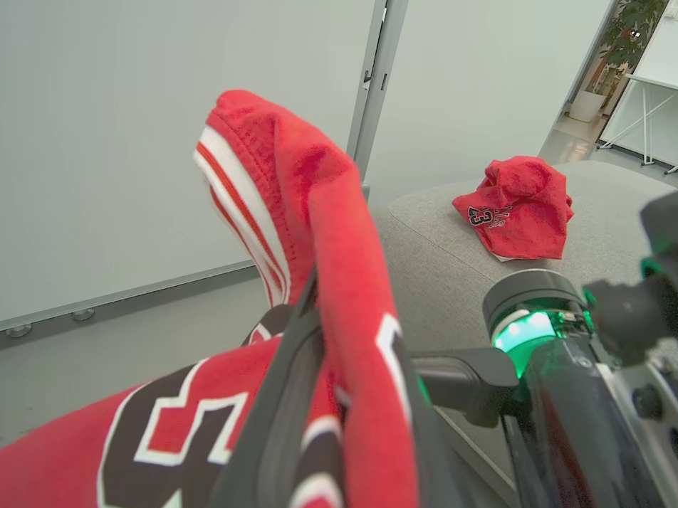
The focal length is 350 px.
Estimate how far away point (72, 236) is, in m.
0.543
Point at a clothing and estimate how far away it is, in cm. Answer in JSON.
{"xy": [515, 208], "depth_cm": 45.7}
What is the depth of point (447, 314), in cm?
47.2
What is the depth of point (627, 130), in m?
3.361
